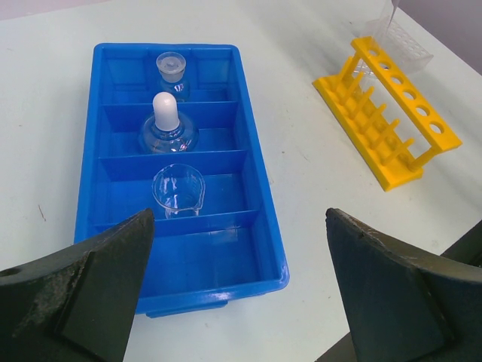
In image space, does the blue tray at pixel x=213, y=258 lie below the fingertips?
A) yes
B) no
A) yes
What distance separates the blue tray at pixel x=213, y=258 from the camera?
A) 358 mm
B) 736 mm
A) 358 mm
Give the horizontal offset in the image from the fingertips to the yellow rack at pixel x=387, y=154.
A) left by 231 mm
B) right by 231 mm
B) right by 231 mm
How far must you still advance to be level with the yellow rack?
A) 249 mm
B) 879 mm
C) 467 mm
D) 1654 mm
A) 249 mm
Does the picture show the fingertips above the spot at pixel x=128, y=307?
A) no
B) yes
B) yes
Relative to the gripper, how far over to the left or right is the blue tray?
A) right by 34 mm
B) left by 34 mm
B) left by 34 mm
